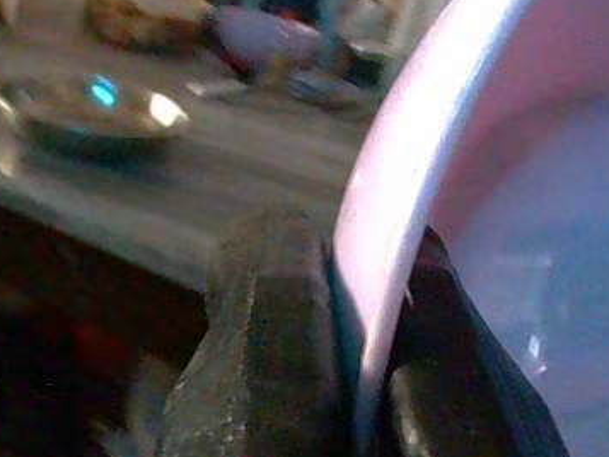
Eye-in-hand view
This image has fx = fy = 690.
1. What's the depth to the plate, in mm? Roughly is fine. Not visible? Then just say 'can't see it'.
approx. 133 millimeters
